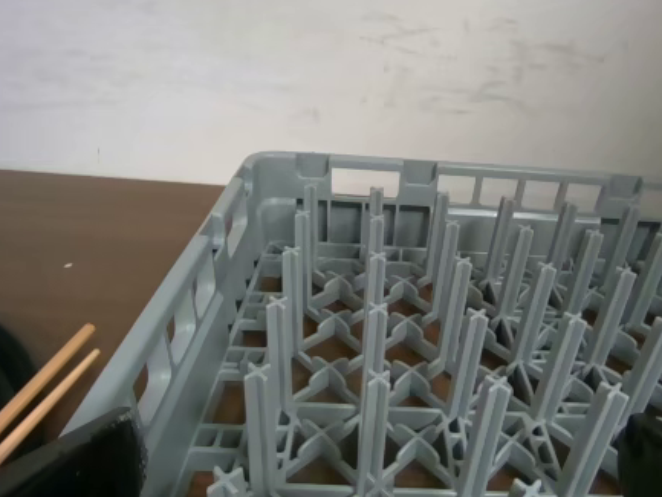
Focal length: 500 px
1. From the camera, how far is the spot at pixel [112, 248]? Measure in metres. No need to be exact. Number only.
0.50
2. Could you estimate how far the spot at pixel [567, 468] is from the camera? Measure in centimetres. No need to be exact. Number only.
24
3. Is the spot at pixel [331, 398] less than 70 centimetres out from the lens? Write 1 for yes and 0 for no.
1
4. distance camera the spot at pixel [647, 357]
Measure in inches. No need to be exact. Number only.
11
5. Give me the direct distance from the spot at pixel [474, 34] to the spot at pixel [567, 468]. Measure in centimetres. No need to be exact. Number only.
46
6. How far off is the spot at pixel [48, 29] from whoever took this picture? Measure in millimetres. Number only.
582
